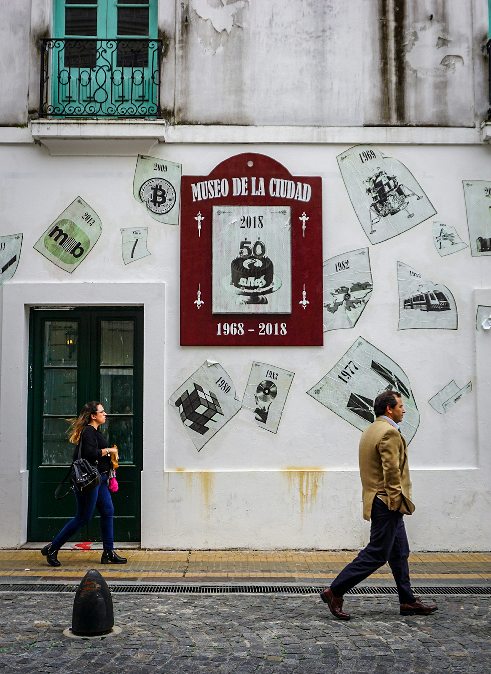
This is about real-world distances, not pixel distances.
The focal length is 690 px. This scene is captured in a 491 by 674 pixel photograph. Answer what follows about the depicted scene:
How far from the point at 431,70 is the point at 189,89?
3.18m

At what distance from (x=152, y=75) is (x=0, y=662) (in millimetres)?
7039

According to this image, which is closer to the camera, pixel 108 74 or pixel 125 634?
pixel 125 634

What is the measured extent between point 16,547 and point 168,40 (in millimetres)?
6675

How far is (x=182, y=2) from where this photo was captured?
8.91m

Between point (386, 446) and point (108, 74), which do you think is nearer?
point (386, 446)

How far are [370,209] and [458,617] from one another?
502cm

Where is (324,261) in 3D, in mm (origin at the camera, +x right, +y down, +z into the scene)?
(1007, -972, 8781)

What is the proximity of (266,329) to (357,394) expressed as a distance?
1418 millimetres

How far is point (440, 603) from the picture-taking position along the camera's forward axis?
6.37m

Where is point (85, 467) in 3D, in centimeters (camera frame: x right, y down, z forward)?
(-175, 144, 751)

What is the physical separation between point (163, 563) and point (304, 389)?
268 centimetres

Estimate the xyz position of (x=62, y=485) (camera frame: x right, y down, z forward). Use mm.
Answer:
(-2045, 1655, 7645)

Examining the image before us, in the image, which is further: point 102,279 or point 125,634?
point 102,279

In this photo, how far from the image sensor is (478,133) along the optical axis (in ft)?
29.1

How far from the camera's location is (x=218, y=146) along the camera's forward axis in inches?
348

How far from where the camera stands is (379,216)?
348 inches

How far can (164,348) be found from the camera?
862 cm

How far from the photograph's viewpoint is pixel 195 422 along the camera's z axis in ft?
28.1

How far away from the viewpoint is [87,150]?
8773mm

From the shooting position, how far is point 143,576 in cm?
723
